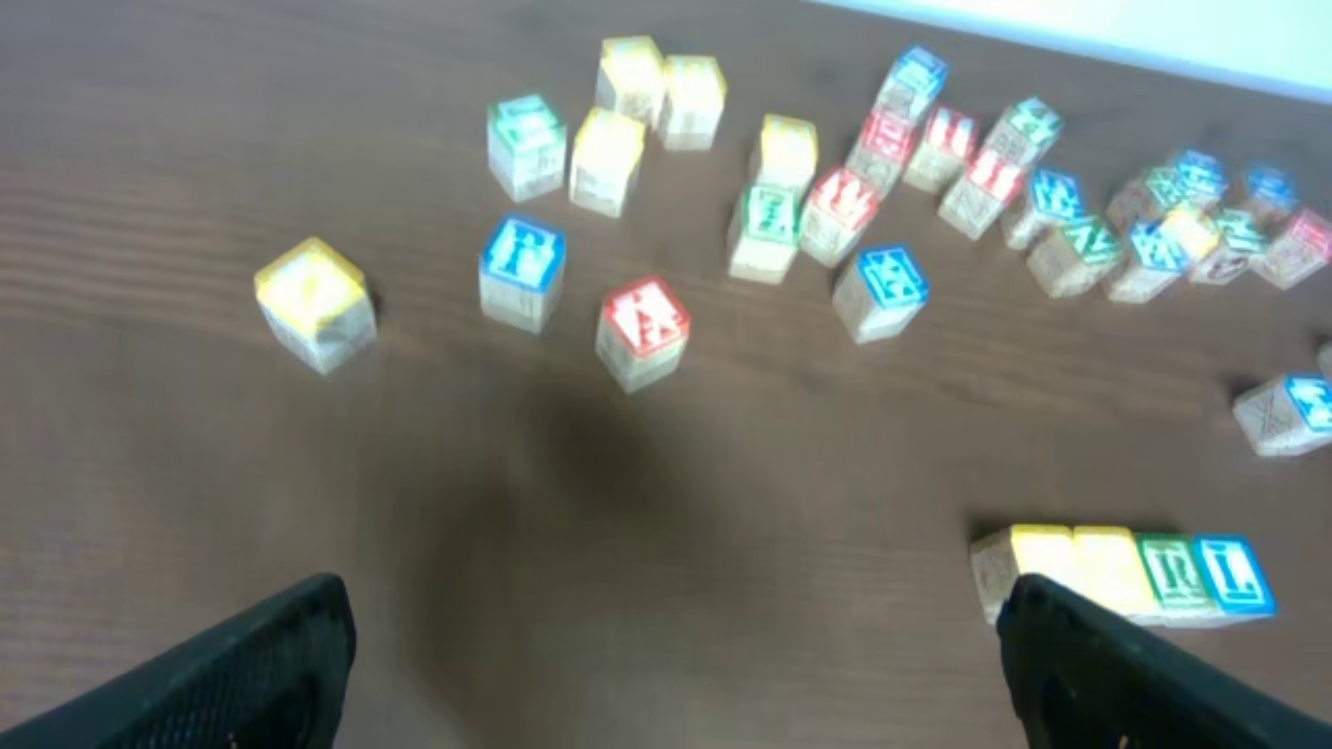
Question: In terms of the image's left and right, which way does the white cube near (646,319) go to reach the wooden cube near (313,292)?
Answer: Left

Question: Moving the white cube near (646,319) horizontally to reach the blue-faced cube near (881,294): right or left?
Answer: Right

Question: From what you can see, is the blue-faced cube near (881,294) too wide to fit between fingers opened to 1 in?
Answer: Yes

